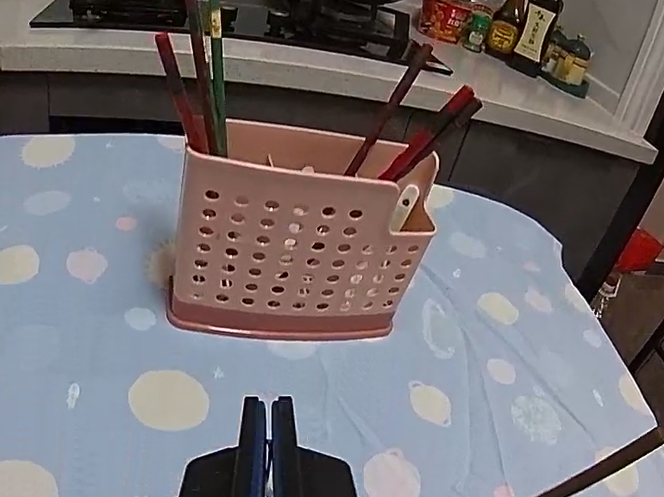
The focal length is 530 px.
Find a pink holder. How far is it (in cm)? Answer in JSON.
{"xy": [284, 252], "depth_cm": 35.6}
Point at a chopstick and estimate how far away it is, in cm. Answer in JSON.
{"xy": [461, 108], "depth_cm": 29.5}
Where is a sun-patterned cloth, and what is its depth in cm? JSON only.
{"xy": [25, 396], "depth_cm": 31.5}
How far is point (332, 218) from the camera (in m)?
0.340
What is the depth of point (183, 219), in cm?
34.3
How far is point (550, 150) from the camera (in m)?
0.927
